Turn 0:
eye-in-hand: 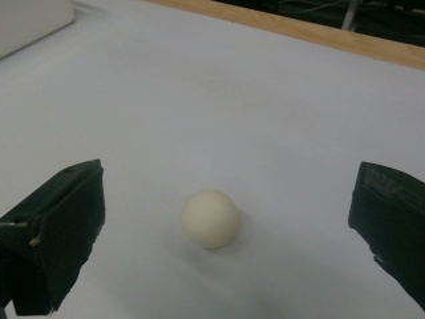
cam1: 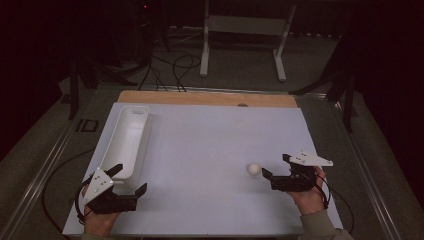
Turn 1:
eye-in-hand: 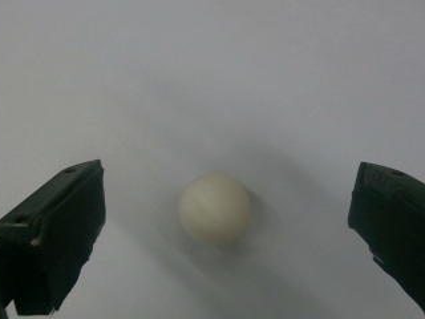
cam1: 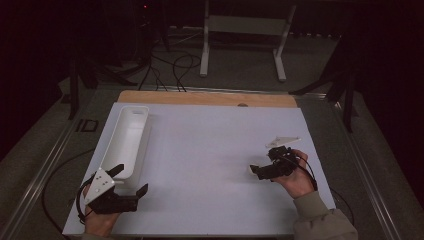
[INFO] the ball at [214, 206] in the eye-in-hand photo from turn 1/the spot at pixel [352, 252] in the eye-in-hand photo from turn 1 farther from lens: the spot at pixel [352, 252] in the eye-in-hand photo from turn 1
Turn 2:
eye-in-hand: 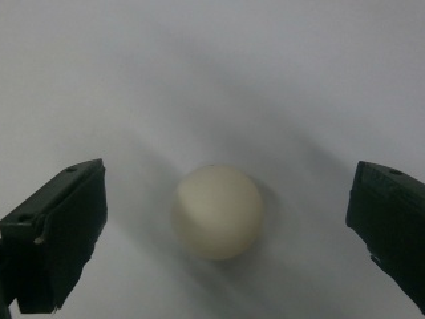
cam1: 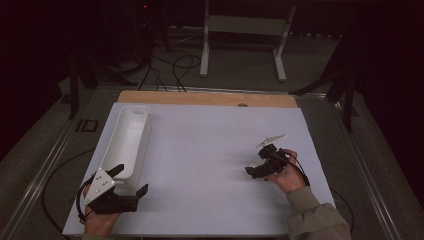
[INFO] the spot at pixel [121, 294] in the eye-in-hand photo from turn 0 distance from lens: 18.9cm
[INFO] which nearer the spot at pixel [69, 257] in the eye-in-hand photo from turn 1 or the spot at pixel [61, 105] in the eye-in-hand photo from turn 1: the spot at pixel [69, 257] in the eye-in-hand photo from turn 1
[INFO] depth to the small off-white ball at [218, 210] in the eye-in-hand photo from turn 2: 11.0cm
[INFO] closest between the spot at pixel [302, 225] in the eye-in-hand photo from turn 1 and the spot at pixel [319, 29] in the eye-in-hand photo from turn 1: the spot at pixel [302, 225] in the eye-in-hand photo from turn 1
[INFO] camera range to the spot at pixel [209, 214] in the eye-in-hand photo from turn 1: 14.9cm
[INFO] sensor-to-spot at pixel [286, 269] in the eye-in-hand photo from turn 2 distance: 14.0cm
